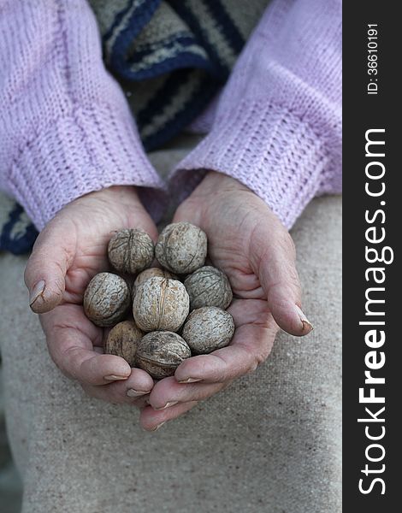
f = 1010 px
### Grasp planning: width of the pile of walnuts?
Looks like 93 mm.

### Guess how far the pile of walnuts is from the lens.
Looks like 654 mm.

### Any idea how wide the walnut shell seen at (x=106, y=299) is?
The walnut shell seen at (x=106, y=299): about 30 mm.

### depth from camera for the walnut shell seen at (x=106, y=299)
The depth is 658 mm.

